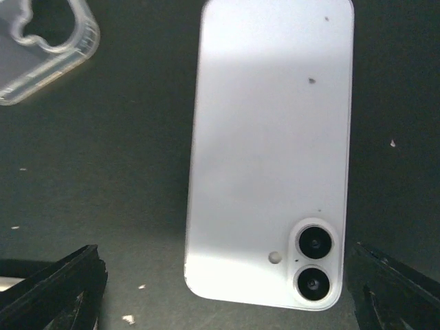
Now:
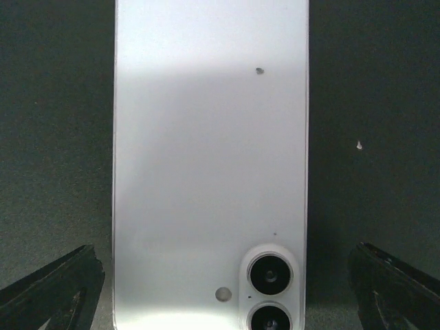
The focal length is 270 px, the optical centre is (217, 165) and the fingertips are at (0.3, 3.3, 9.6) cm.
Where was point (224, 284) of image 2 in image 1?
[276, 248]
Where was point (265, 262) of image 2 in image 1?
[310, 232]
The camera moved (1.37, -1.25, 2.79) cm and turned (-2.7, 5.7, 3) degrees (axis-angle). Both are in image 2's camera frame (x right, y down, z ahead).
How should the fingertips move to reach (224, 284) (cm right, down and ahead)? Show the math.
In image 1: (276, 248)
Lens distortion: small
Corrected for the turn = (276, 248) rotated by (2.7, -5.7, -3) degrees = (252, 231)
Disparity in y = 231 − 284 = -53 px
Pixels from centre = 231 − 165 = 66 px
Depth = (focal length × move down − pixels from centre × move ahead) ÷ disparity = (270 × (-1.25) − 66 × 2.79) ÷ (-53) = (-337.5 − 184.14) ÷ (-53) = -521.64 ÷ (-53) = 9.8 cm
Right of the camera = (x − centre x) × depth ÷ focal length = (224 − 217) × 9.8 ÷ 270 = 0.3 cm
Down from the camera = (y − centre y) × depth ÷ focal length = (284 − 165) × 9.8 ÷ 270 = 4.3 cm
From the fingertips = (right, down, depth) − fingertips = (0.3, 4.3, 9.8) − (0.3, 3.3, 9.6) = (0.0, 1.0, 0.2) cm
Between the fingers? maybe
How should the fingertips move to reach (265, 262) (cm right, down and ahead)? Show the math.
In image 1: (310, 232)
Lens distortion: small
Corrected for the turn = (310, 232) rotated by (2.7, -5.7, -3) degrees = (283, 213)
Disparity in y = 213 − 262 = -49 px
Pixels from centre = 213 − 165 = 48 px
Depth = (focal length × move down − pixels from centre × move ahead) ÷ disparity = (270 × (-1.25) − 48 × 2.79) ÷ (-49) = (-337.5 − 133.92) ÷ (-49) = -471.42 ÷ (-49) = 9.6 cm
Right of the camera = (x − centre x) × depth ÷ focal length = (265 − 217) × 9.6 ÷ 270 = 1.7 cm
Down from the camera = (y − centre y) × depth ÷ focal length = (262 − 165) × 9.6 ÷ 270 = 3.4 cm
From the fingertips = (right, down, depth) − fingertips = (1.7, 3.4, 9.6) − (0.3, 3.3, 9.6) = (1.4, 0.1, 0.0) cm
Between the fingers? yes
